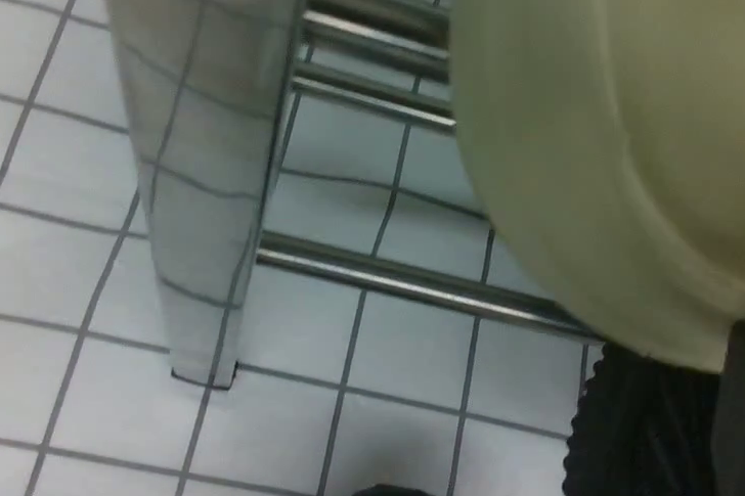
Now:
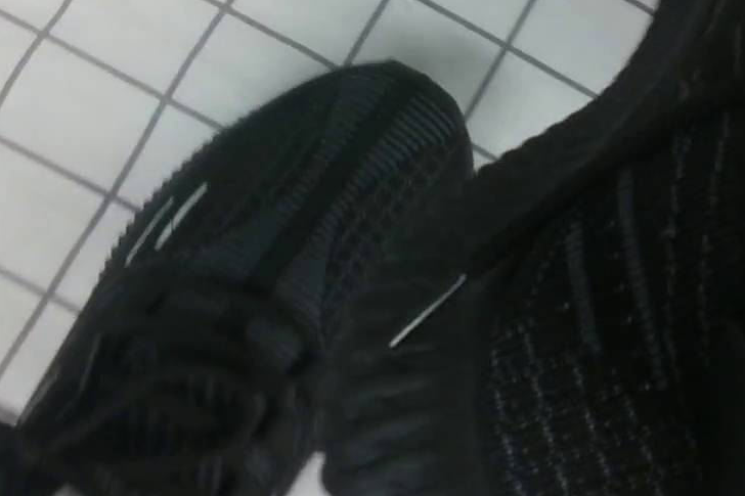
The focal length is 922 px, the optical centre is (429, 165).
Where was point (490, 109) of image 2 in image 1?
[470, 482]
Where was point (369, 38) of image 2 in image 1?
[335, 452]
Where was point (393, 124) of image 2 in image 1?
out of view
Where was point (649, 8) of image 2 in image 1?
[571, 335]
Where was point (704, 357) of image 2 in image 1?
on the gripper
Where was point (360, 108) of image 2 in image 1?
out of view
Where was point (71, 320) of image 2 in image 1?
out of view
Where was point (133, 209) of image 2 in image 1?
out of view
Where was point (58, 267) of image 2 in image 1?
out of view
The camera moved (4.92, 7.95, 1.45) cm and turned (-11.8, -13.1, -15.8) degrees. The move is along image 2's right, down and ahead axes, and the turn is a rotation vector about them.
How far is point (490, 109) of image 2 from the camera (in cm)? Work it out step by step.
Same point in image 1: (470, 482)
Lens distortion: small
With the camera's turn undone = (470, 482) rotated by (11.8, 13.1, 15.8) degrees = (616, 316)
Parallax in y = 316 - 109 = 207 px
Pixels from centre = 316 - 165 = 151 px
Depth = (focal length × move down - pixels from centre × move ahead) / parallax = (922 × 7.95 - 151 × 1.45) / 207 = (7329.9 - 218.95) / 207 = 7110.95 / 207 = 34.4 cm
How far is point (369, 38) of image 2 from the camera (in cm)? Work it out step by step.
Same point in image 1: (335, 452)
Lens distortion: small
With the camera's turn undone = (335, 452) rotated by (11.8, 13.1, 15.8) degrees = (498, 248)
Parallax in y = 248 - 38 = 210 px
Pixels from centre = 248 - 165 = 83 px
Depth = (focal length × move down - pixels from centre × move ahead) / parallax = (922 × 7.95 - 83 × 1.45) / 210 = (7329.9 - 120.35) / 210 = 7209.55 / 210 = 34.3 cm
